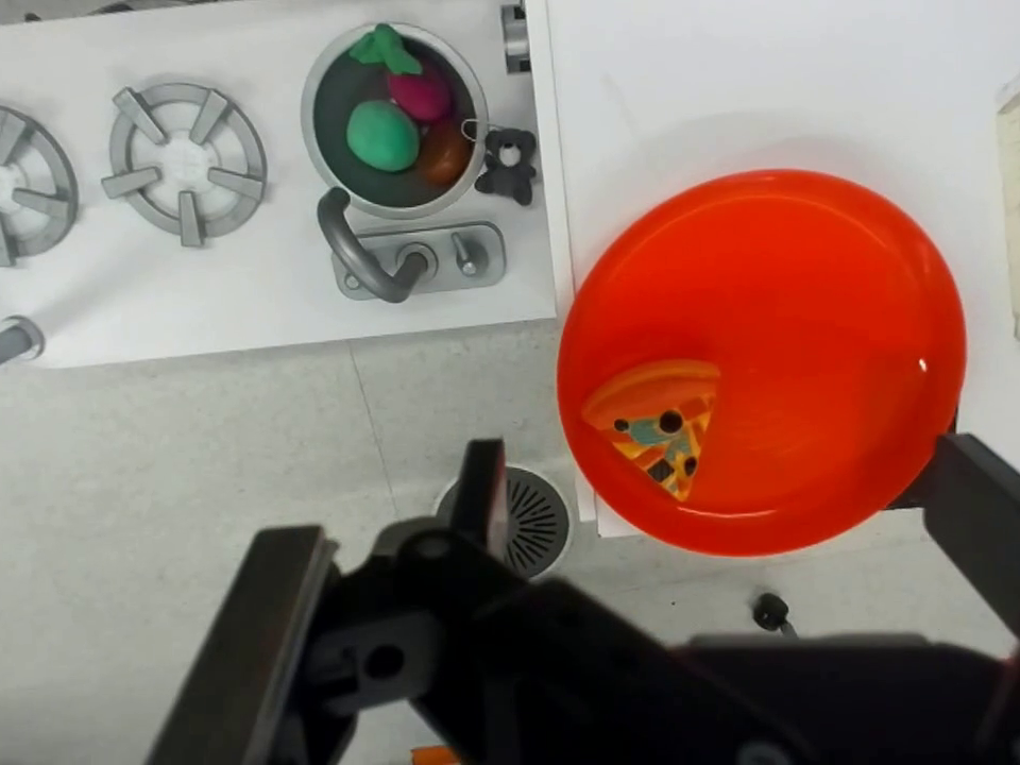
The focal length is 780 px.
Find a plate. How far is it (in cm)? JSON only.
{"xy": [776, 279], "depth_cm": 35.1}
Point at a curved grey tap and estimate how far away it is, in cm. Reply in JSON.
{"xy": [389, 285], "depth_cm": 58.5}
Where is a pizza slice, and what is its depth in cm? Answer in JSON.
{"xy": [648, 410], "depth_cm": 35.9}
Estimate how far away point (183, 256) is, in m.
0.717
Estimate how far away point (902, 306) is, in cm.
35.2
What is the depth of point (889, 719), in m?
0.084
